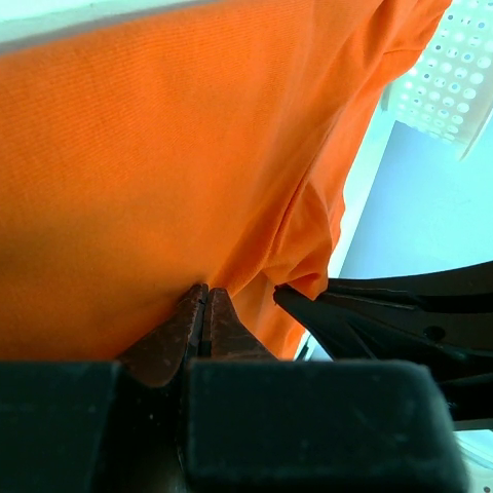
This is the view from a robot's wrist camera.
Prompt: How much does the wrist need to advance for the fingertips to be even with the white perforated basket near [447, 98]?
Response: Looks like 24.2 centimeters.

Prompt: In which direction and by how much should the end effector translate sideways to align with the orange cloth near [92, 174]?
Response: Best guess: 2.0 centimeters left.

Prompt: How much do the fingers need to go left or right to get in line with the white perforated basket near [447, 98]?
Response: 19.8 centimeters right, approximately.

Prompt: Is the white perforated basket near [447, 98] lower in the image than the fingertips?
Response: No.

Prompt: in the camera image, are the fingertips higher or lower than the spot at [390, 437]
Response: The fingertips are higher in the camera image.

